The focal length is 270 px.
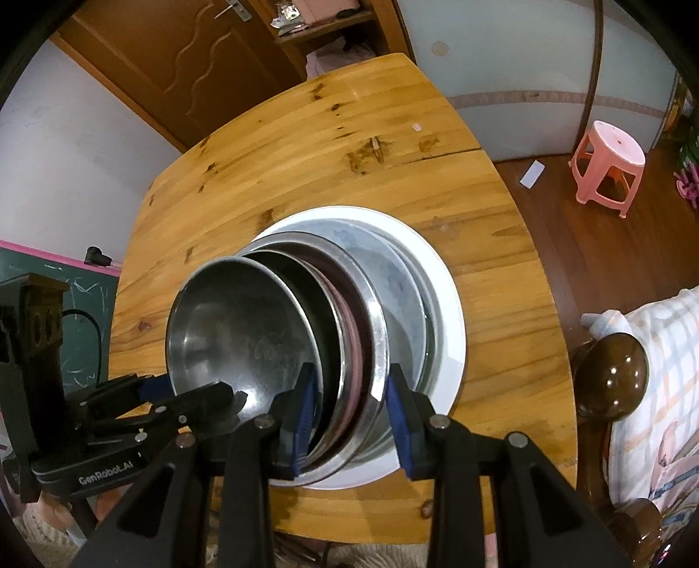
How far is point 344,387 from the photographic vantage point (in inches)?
4.38

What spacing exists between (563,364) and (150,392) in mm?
297

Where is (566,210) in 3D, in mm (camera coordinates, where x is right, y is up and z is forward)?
(855, 358, 755)

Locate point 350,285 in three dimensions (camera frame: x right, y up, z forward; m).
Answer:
(0.000, 0.007, 0.128)

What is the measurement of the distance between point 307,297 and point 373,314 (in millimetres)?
31

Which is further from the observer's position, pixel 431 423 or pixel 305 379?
pixel 305 379

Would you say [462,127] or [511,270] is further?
[462,127]

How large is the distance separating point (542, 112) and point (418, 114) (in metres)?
0.896

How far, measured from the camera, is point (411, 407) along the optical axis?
0.087 m

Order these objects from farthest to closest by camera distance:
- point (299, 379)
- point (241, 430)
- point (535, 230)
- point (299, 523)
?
point (535, 230) > point (299, 523) > point (299, 379) > point (241, 430)

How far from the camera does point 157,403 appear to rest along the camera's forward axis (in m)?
0.113

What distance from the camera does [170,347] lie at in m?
0.141

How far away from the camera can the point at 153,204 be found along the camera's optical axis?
0.444m

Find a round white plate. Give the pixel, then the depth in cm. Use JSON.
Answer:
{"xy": [446, 306], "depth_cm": 16.1}

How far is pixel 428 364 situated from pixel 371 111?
1.012 ft

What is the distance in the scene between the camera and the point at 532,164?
85.1cm

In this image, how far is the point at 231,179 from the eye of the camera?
33.4cm

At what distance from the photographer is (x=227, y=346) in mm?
153
